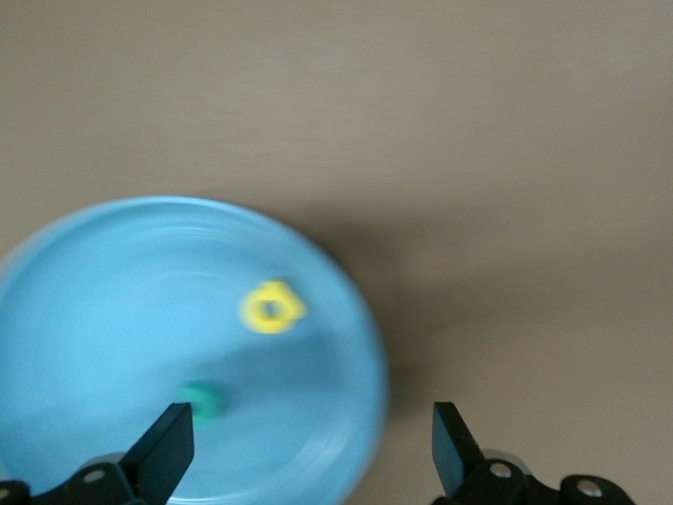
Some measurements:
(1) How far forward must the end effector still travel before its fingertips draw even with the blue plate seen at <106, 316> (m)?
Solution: ~0.047 m
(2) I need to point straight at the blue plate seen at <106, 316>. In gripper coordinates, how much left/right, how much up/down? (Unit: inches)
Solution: 4.3 in to the left, then 1.1 in up
